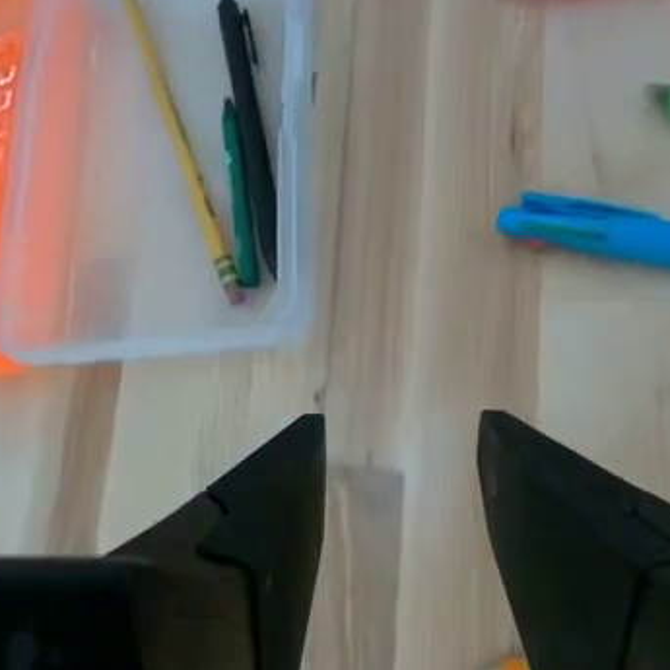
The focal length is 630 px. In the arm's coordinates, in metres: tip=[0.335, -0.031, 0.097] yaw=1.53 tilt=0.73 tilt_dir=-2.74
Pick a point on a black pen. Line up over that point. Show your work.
Black pen: pixel (247, 123)
Spot straight below the gripper: (499, 484)
Offset right in the image ≈ -0.092 m
Offset up in the image ≈ 0.151 m
Image right, in the arm's axes = (cos(yaw), sin(yaw)) = (cos(1.53), sin(1.53)) = (0.041, 0.999)
Image up, in the arm's axes = (-sin(yaw), cos(yaw)) = (-0.999, 0.041)
Move = offset right * image right + offset up * image up = -0.092 * (0.041, 0.999) + 0.151 * (-0.999, 0.041) = (-0.155, -0.086) m
New position = tip + move = (0.335, -0.031) + (-0.155, -0.086) = (0.180, -0.117) m
Length of the move = sqrt((-0.155)^2 + (-0.086)^2) = 0.177 m
Lined up to begin with (within 0.02 m)? 0.177 >= 0.02, so no
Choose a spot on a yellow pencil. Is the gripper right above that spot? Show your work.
Yellow pencil: pixel (183, 144)
Spot straight below the gripper: (499, 484)
Offset right in the image ≈ -0.127 m
Offset up in the image ≈ 0.153 m
Image right, in the arm's axes = (cos(yaw), sin(yaw)) = (cos(1.53), sin(1.53)) = (0.041, 0.999)
Image up, in the arm's axes = (-sin(yaw), cos(yaw)) = (-0.999, 0.041)
Move = offset right * image right + offset up * image up = -0.127 * (0.041, 0.999) + 0.153 * (-0.999, 0.041) = (-0.158, -0.121) m
New position = tip + move = (0.335, -0.031) + (-0.158, -0.121) = (0.177, -0.152) m
Length of the move = sqrt((-0.158)^2 + (-0.121)^2) = 0.199 m
Lined up (within 0.02 m)? 0.199 >= 0.02, so no
